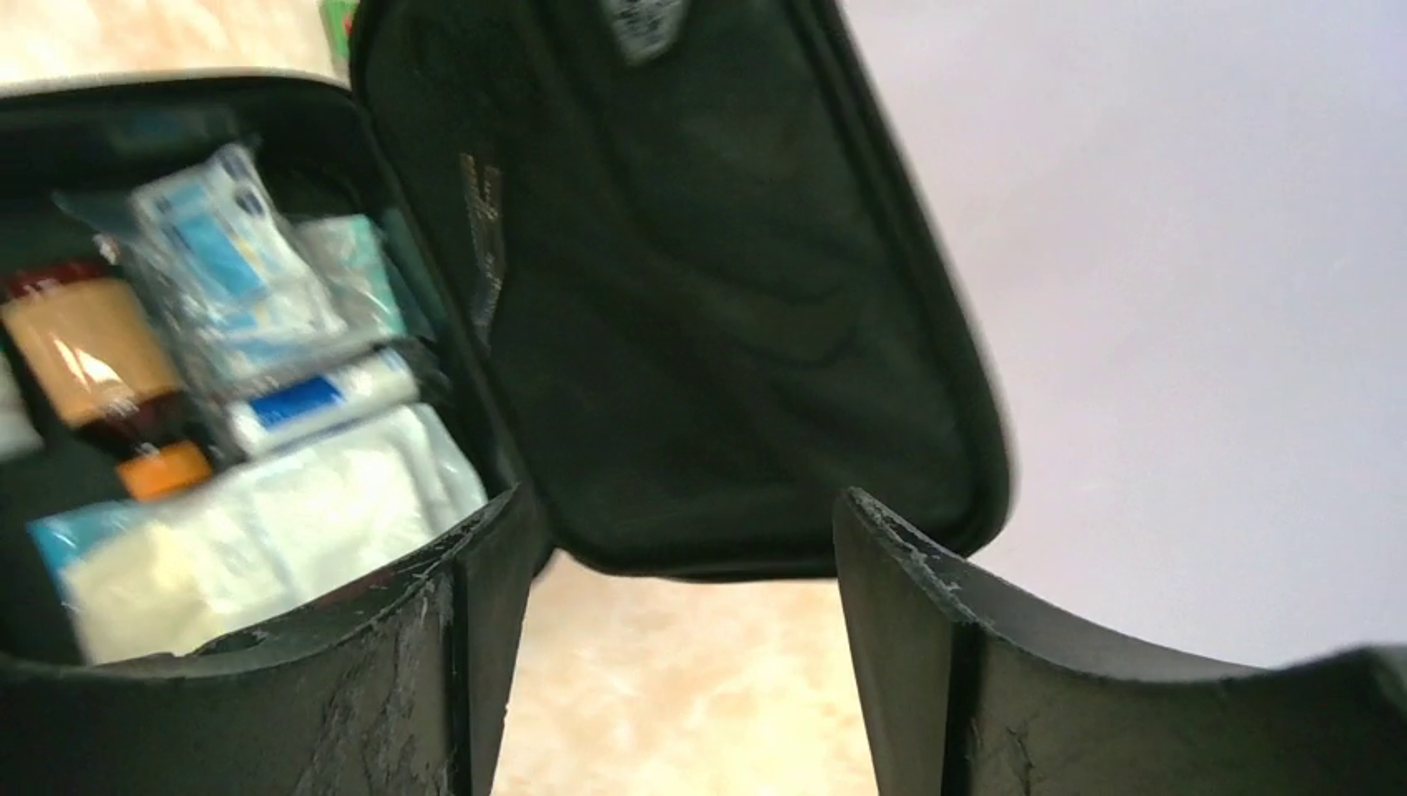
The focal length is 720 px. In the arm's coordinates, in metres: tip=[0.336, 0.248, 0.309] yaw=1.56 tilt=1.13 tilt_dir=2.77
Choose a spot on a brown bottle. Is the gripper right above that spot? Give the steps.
Brown bottle: pixel (75, 322)
Spot straight below the gripper: (387, 501)
Offset right in the picture ~ -0.120 m
Offset up in the picture ~ 0.070 m
Picture right, in the arm's axes = (cos(yaw), sin(yaw)) = (cos(1.56), sin(1.56)) = (0.011, 1.000)
Picture up, in the arm's axes = (-sin(yaw), cos(yaw)) = (-1.000, 0.011)
Move = offset right * picture right + offset up * picture up = -0.120 * (0.011, 1.000) + 0.070 * (-1.000, 0.011) = (-0.071, -0.119) m
Goal = tip + move = (0.336, 0.248) + (-0.071, -0.119) = (0.265, 0.129) m
Distance to move = sqrt((-0.071)**2 + (-0.119)**2) = 0.139 m
Lined up (within 0.02 m)? 0.139 >= 0.02, so no
